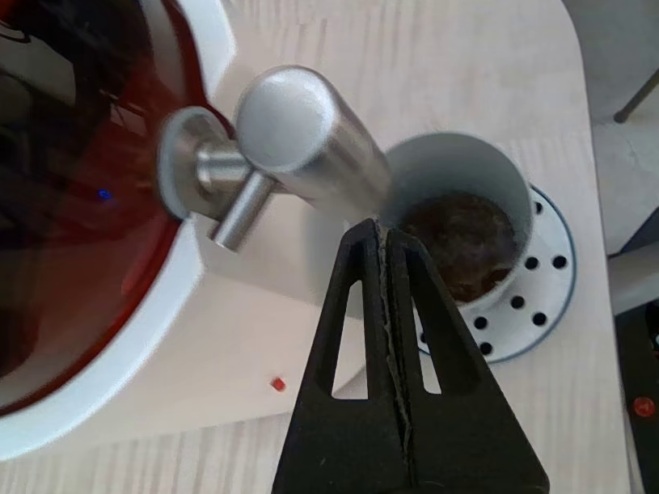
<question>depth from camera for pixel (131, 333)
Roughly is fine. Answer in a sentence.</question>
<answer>Pixel (131, 333) sits 15cm from the camera.</answer>
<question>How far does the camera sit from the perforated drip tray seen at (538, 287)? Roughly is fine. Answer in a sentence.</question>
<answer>In camera coordinates, the perforated drip tray seen at (538, 287) has a depth of 30cm.</answer>
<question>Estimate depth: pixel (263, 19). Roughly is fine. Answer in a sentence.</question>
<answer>The scene depth at pixel (263, 19) is 46cm.</answer>
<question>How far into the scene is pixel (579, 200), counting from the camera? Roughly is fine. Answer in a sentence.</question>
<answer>From the viewpoint of this photo, pixel (579, 200) is 34cm away.</answer>
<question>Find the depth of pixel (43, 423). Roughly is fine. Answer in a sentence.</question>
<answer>The depth of pixel (43, 423) is 15cm.</answer>
